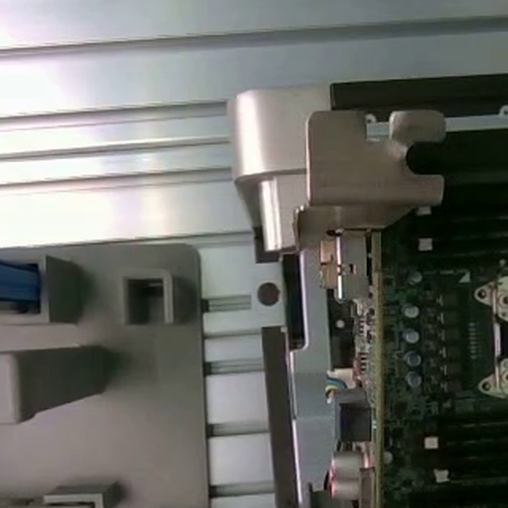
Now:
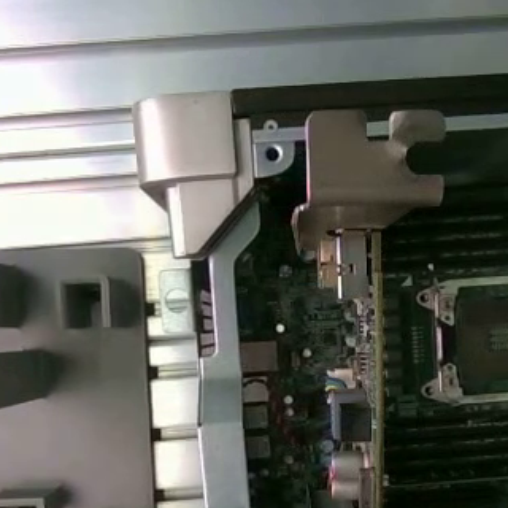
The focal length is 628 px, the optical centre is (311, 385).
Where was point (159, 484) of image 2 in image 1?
[214, 481]
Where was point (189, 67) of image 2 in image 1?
[247, 63]
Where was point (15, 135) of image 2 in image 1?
[72, 131]
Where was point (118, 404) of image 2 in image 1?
[173, 399]
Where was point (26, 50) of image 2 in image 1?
[84, 46]
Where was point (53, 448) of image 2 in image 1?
[108, 444]
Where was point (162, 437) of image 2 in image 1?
[218, 433]
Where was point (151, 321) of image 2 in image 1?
[207, 317]
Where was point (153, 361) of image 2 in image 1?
[209, 357]
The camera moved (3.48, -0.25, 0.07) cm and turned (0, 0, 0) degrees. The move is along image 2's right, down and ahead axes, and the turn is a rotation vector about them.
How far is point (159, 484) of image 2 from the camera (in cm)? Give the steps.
Match in image 1: (214, 481)
Lens distortion: small
Corrected for the turn = (214, 481) rotated by (0, 0, 0) degrees = (214, 481)
Disparity in x = 214 − 159 = 55 px
Pixels from centre = 214 − 311 = -97 px
Depth = (focal length × move right − pixels from centre × move ahead) / disparity = (628 × 3.48 − (-97) × 0.07) / 55 = (2185.44 − (-6.79)) / 55 = 2192.23 / 55 = 39.9 cm
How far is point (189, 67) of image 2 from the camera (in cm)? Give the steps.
Match in image 1: (247, 63)
Lens distortion: small
Corrected for the turn = (247, 63) rotated by (0, 0, 0) degrees = (247, 63)
Disparity in x = 247 − 189 = 58 px
Pixels from centre = 247 − 311 = -64 px
Depth = (focal length × move right − pixels from centre × move ahead) / disparity = (628 × 3.48 − (-64) × 0.07) / 58 = (2185.44 − (-4.48)) / 58 = 2189.92 / 58 = 37.8 cm
